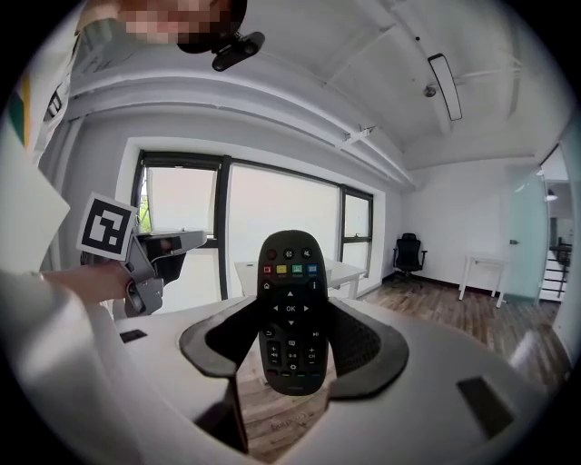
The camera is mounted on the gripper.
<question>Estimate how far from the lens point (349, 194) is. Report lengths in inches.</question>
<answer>83.4 in</answer>
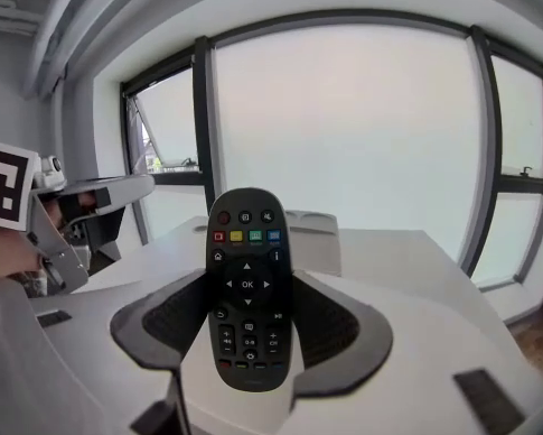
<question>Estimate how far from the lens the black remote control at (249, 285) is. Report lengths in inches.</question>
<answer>4.1 in</answer>
